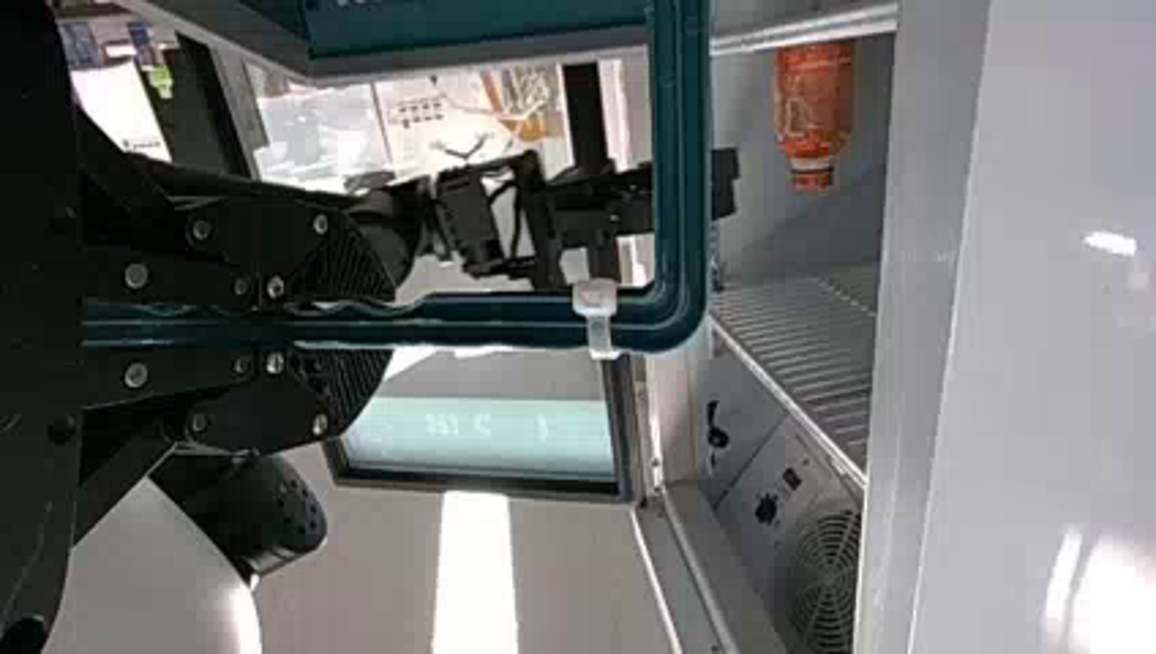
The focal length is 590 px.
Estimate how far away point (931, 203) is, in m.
0.208
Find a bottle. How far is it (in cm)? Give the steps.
Pixel: (813, 66)
Endpoints: (775, 117), (852, 117)
Apparent size = 852 − 775 = 77 px
Physical size ≈ 6.4 cm
Distance = focal length × physical size / apparent size = 590 × 6.4 / 77 = 49.0 cm
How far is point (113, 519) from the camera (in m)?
0.349
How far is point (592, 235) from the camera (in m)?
0.464
